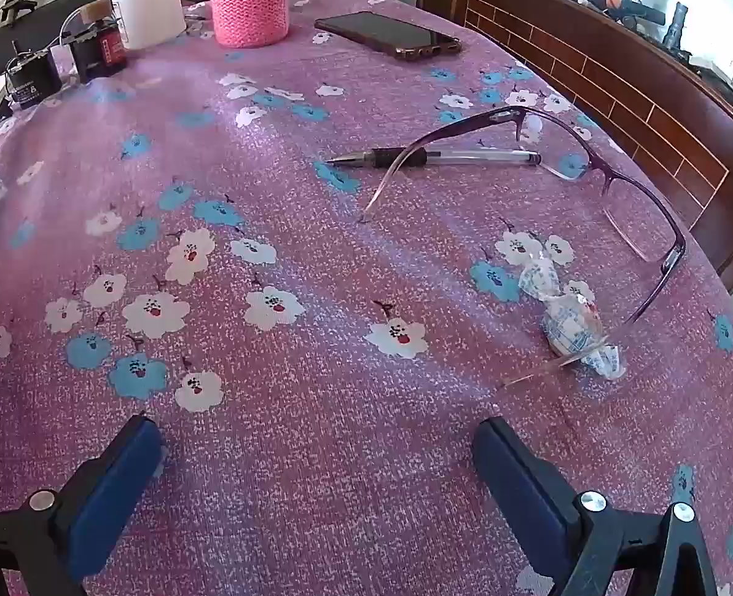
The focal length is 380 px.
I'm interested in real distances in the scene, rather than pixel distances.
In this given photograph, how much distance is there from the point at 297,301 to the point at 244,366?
0.03m

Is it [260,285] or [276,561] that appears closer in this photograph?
[276,561]

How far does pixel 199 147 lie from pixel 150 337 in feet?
0.41

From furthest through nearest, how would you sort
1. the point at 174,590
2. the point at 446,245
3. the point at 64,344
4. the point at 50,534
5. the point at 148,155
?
the point at 148,155, the point at 446,245, the point at 64,344, the point at 174,590, the point at 50,534

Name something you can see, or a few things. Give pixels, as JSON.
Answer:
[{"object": "glasses", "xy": [601, 168]}]

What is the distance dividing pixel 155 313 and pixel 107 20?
1.202ft

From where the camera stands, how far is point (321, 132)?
0.676ft

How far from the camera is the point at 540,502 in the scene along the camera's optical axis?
6.8 cm

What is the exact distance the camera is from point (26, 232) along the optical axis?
0.14 m

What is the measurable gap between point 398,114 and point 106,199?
0.615 ft

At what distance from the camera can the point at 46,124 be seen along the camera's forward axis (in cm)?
21.4

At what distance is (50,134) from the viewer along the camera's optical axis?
203 mm

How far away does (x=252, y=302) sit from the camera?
5.31 inches

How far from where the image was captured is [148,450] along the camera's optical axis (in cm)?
8.6

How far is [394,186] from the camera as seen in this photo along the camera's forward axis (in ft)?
0.60

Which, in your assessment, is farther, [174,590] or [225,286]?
[225,286]

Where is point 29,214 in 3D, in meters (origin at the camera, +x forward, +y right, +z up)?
(0.153, -0.197, 0.053)

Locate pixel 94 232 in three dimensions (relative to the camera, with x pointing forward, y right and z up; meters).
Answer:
(0.150, -0.133, 0.034)
